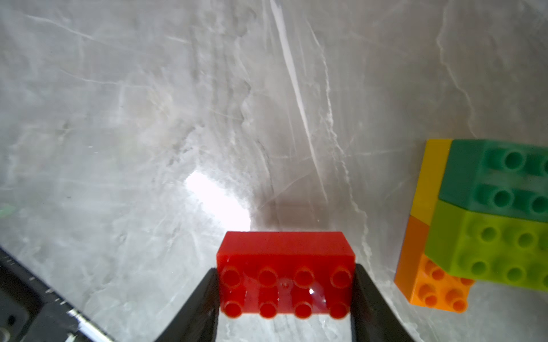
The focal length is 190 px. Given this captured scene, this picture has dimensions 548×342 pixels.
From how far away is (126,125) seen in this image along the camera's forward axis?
13.6 centimetres

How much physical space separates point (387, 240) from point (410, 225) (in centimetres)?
1.8

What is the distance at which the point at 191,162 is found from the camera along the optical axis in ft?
0.447

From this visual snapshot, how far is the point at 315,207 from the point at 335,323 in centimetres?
7.2

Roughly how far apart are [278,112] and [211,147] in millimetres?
51

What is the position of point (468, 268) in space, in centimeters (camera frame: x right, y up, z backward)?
(9.3, -4.4, -9.1)

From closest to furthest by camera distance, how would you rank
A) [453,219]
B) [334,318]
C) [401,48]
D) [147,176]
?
[334,318] < [453,219] < [401,48] < [147,176]

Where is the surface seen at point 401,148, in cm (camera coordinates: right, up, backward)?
(8.5, 1.4, -12.6)

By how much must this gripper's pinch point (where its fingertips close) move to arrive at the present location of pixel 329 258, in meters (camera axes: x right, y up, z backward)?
(0.024, 0.016, 0.014)

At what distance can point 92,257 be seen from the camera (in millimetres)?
152

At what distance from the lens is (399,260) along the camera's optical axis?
0.135m

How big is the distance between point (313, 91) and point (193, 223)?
121 millimetres

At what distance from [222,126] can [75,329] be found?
205mm

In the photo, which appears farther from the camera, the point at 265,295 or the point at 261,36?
the point at 261,36

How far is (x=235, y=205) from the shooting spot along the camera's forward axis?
13.8cm

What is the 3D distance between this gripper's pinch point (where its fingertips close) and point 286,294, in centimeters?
1.1

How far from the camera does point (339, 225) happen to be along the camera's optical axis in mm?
135

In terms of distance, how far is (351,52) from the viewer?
0.120 meters

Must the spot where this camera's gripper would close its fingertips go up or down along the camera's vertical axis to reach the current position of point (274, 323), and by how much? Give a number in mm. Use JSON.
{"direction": "down", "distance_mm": 60}

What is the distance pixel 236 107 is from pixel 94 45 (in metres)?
0.105

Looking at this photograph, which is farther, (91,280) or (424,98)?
(91,280)

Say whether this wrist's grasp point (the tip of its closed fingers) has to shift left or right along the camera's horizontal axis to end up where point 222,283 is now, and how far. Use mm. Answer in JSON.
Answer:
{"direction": "left", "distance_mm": 22}

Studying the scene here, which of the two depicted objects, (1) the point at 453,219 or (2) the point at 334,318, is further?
(1) the point at 453,219

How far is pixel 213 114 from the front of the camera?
131 millimetres

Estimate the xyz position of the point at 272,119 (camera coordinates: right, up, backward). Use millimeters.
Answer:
(0, 32, -129)

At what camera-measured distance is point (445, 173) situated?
0.351ft

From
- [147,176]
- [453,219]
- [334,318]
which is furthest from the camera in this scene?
[147,176]
